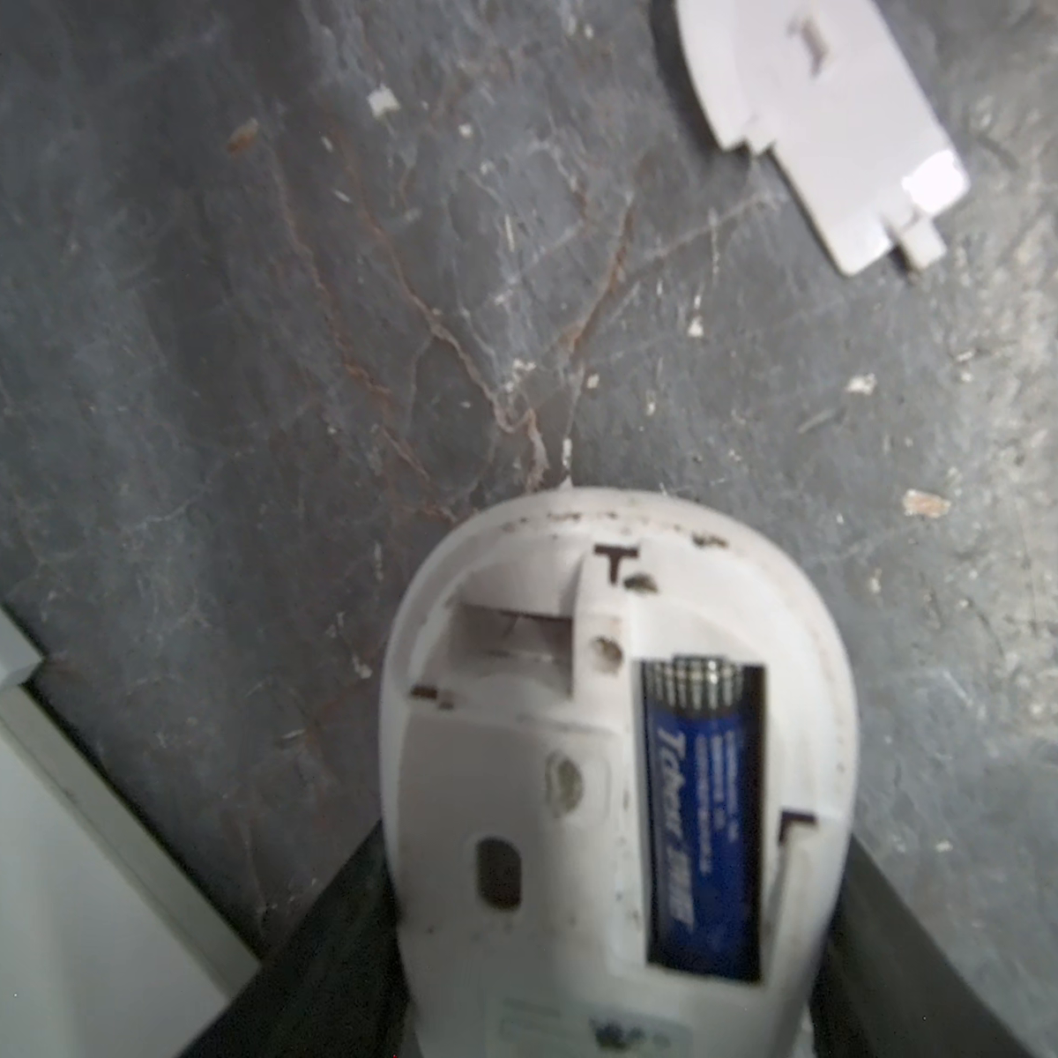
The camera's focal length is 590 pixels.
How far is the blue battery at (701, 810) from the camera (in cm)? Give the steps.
Real size ≈ 3.8 cm
Edge pixels: (701, 657), (701, 973)
Apparent size = 973 − 657 = 316 px
Distance = focal length × real size / apparent size = 590 × 3.8 / 316 = 7.1 cm
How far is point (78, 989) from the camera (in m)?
0.111
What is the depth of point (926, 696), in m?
0.089
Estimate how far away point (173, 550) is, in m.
0.106
